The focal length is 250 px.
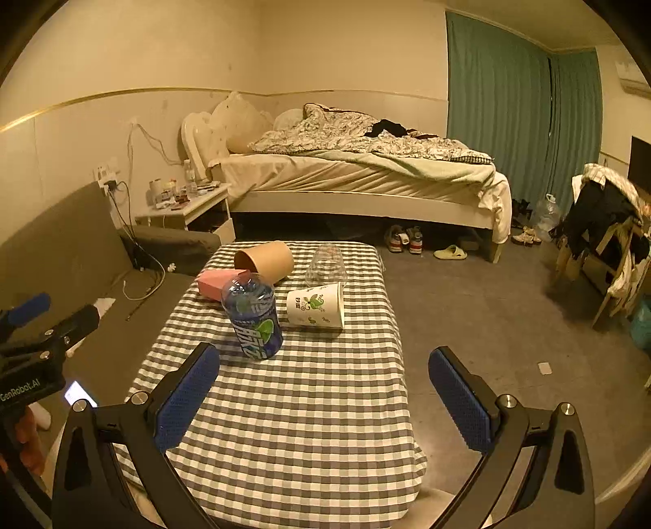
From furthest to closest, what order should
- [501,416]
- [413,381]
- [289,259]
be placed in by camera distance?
[413,381] → [289,259] → [501,416]

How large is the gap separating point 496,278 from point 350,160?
1.188 m

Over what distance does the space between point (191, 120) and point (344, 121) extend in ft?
3.841

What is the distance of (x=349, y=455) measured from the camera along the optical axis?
0.226 metres

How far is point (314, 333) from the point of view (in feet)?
1.262

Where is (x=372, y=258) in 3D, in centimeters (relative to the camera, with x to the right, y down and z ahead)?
(10.6, -3.3, 56.3)

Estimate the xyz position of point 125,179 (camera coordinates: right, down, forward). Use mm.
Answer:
(-1047, -491, 937)

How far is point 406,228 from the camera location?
164.1 centimetres

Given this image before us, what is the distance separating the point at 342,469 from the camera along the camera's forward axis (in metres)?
0.211

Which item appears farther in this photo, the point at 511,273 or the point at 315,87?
the point at 315,87

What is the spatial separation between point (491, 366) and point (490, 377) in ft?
0.207

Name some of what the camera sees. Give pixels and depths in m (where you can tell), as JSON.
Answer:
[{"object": "brown paper cup", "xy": [267, 261], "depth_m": 0.434}, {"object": "pink cup", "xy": [214, 283], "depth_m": 0.411}, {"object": "blue see-through cup", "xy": [254, 322]}, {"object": "clear cup", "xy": [326, 265]}]

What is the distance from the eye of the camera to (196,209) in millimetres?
1126

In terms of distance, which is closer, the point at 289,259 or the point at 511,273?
the point at 289,259

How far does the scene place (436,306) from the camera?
1176mm

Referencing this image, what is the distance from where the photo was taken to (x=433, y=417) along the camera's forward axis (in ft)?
2.322

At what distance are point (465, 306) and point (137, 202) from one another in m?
1.871

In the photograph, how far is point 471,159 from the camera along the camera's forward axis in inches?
47.19
